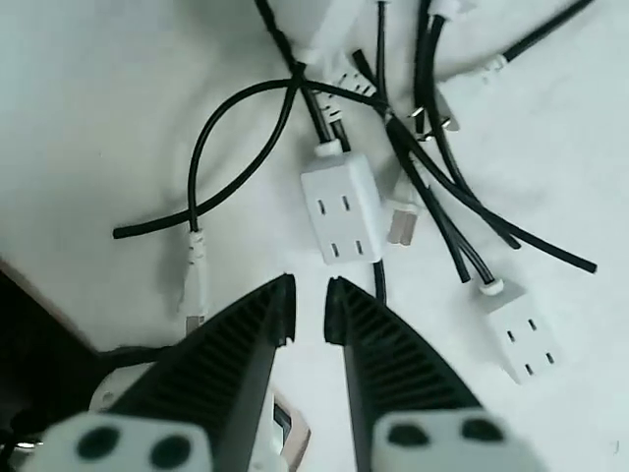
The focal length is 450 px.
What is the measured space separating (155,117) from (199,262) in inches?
2.76

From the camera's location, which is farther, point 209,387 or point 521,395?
point 521,395

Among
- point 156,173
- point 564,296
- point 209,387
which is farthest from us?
point 564,296

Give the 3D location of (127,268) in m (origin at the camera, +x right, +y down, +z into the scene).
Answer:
(-0.090, 0.019, 0.223)

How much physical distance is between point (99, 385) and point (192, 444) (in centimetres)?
18.7

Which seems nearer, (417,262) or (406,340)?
(406,340)

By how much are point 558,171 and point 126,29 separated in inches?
8.60

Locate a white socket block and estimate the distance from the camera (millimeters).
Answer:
[341, 211], 199 millimeters

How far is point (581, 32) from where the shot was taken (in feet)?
0.71

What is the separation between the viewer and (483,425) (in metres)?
0.08

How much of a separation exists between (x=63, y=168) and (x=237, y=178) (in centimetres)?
8.2

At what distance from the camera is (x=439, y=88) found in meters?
0.20

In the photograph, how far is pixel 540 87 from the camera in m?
0.22

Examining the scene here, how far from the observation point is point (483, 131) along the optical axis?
0.726 feet

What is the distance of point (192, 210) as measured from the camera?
0.21 meters

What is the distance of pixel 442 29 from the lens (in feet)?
0.65

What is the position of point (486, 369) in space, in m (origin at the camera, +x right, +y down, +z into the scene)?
(0.100, 0.079, 0.254)

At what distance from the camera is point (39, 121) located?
0.20 meters

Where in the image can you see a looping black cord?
(230, 100)
